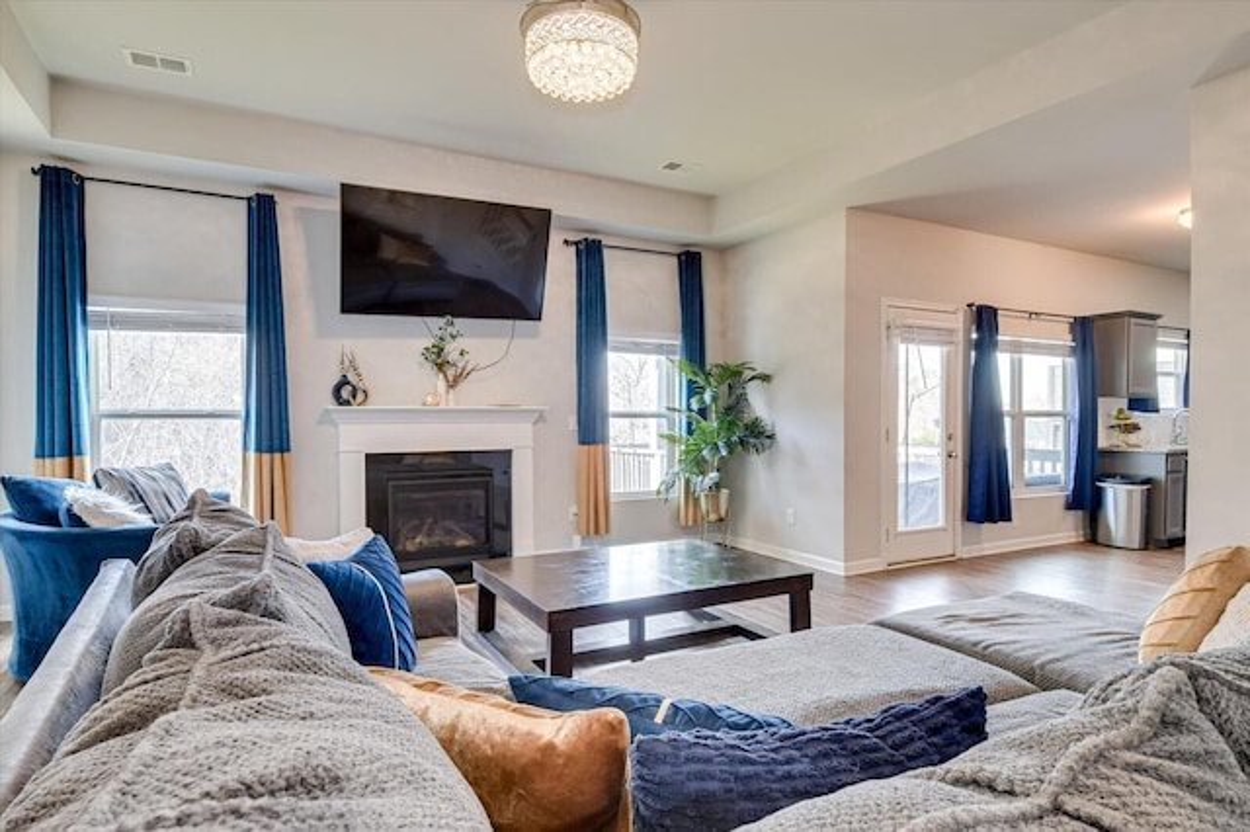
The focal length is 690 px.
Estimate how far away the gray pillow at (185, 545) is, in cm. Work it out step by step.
Edges: (132, 605), (257, 521)
True span ≈ 28.8 cm
Apparent span = √((257 - 132)² + (605 - 521)²) = 151 px
Depth = focal length × true span / apparent span = 690 × 28.8 / 151 = 131.6 cm
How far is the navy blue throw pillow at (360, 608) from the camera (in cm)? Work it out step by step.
Edges: (349, 554), (408, 671)
True span ≈ 30.2 cm
Apparent span = √((408 - 349)² + (671 - 554)²) = 131 px
Depth = focal length × true span / apparent span = 690 × 30.2 / 131 = 159.1 cm
